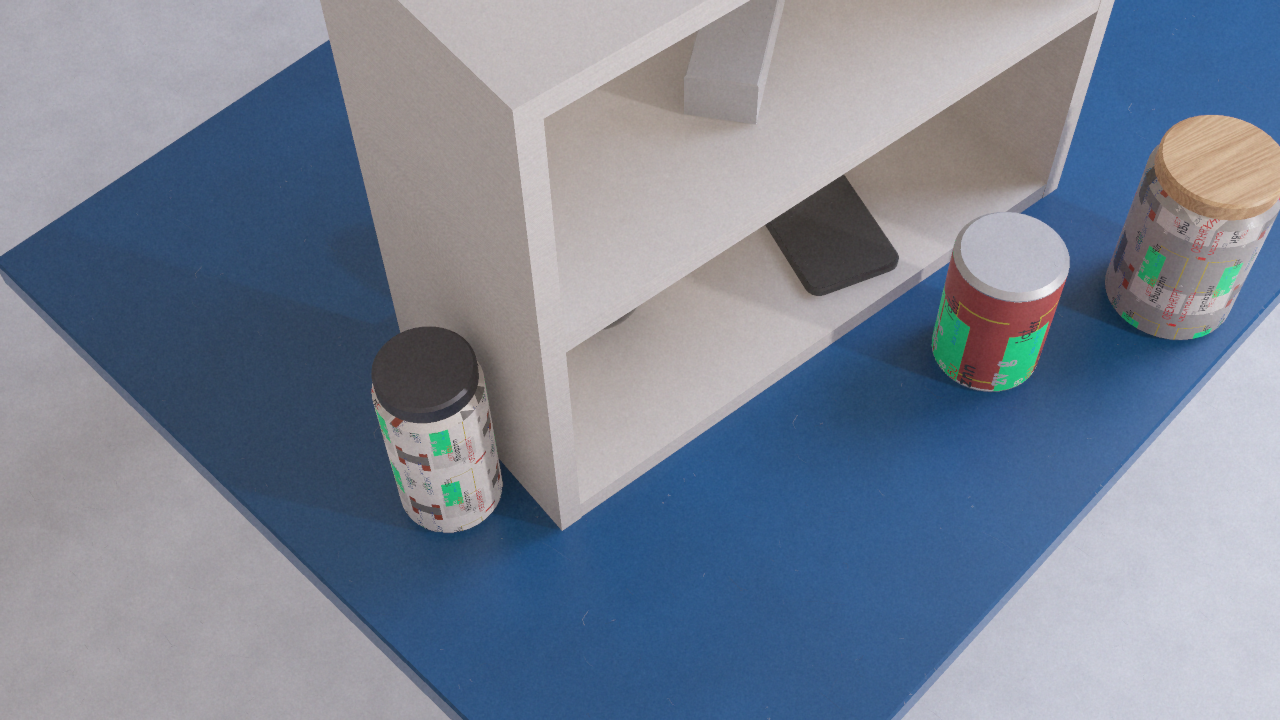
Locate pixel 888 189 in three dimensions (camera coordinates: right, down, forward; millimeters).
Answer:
(184, -127, 1149)

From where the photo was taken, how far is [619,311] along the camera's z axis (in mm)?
869

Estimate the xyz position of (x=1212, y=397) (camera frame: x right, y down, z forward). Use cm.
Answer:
(67.0, 4.4, 181.2)

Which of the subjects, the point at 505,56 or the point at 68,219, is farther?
the point at 68,219

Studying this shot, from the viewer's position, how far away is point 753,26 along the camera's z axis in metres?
0.938

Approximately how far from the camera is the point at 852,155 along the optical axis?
3.034 feet

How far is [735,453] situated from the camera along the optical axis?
1.038 m

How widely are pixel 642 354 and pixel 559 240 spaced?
0.197 metres

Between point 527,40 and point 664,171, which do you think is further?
point 664,171

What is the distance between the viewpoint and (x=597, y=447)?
1023mm

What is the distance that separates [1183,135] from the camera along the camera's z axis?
3.293 ft

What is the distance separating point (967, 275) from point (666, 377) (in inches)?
8.39

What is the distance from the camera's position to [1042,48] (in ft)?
3.523

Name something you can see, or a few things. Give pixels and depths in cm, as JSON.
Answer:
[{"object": "jar", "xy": [437, 428], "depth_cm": 90.2}]

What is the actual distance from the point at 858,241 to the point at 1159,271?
0.678 ft

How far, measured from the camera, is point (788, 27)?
3.229 ft

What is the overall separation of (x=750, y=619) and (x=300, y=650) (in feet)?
2.678

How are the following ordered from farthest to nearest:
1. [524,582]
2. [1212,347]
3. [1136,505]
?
[1136,505]
[1212,347]
[524,582]
